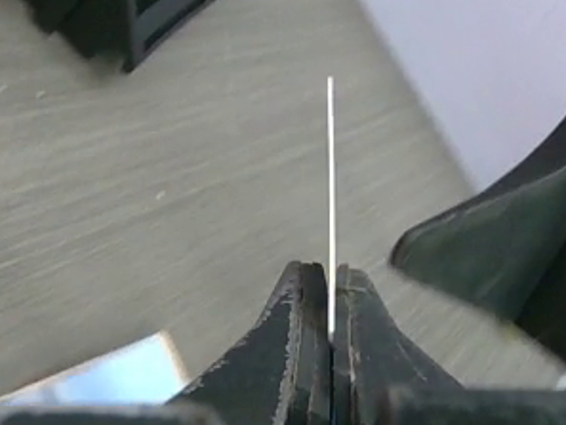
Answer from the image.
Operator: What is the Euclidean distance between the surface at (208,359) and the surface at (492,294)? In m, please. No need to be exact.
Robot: About 0.22 m.
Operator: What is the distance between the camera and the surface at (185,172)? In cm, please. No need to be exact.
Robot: About 49 cm.
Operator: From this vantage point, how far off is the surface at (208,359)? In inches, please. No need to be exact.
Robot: About 17 in.
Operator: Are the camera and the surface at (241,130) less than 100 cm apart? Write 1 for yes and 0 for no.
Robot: 1
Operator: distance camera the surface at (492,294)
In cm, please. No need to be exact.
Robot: About 26 cm.
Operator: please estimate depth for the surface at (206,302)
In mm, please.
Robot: About 451 mm.
